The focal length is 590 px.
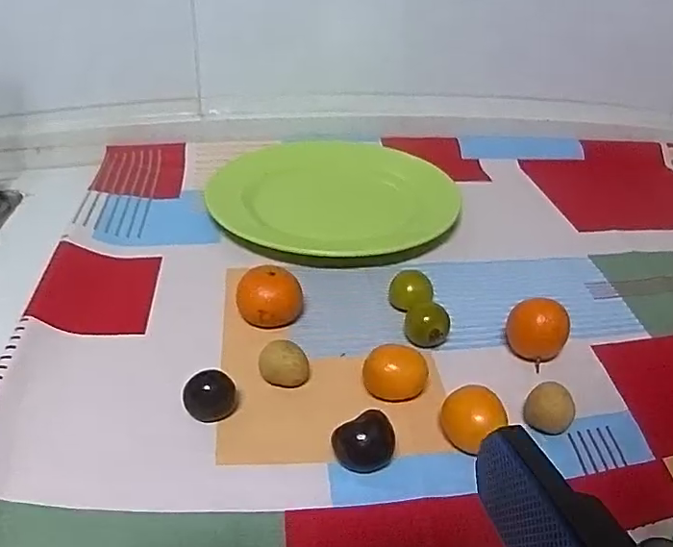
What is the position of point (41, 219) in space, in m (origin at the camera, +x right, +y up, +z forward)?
(-0.267, 0.049, 0.489)

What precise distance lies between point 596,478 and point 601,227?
29.5cm

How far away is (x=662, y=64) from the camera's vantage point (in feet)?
2.044

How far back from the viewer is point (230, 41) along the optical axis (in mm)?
561

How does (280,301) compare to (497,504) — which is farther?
(280,301)

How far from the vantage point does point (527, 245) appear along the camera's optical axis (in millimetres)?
474

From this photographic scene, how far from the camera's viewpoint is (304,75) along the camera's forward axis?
1.941ft

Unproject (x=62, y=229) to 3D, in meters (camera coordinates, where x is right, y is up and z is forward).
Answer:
(-0.238, 0.039, 0.475)

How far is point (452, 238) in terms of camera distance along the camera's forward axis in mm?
479

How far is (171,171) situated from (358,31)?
23.9 cm

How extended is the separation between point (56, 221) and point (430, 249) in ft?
1.071

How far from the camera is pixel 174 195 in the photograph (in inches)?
20.85

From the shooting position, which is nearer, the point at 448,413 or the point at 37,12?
the point at 448,413

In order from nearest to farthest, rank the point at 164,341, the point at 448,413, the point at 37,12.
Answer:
the point at 448,413 < the point at 164,341 < the point at 37,12

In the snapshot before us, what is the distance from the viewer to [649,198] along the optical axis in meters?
0.569

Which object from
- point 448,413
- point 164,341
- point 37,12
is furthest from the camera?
point 37,12

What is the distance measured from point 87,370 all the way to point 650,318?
38.9cm

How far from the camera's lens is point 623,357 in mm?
359

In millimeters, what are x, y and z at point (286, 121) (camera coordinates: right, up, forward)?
(-50, 158, 601)

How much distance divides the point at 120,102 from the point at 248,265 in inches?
11.02

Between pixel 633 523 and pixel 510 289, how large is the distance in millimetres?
203

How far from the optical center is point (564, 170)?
1.981ft
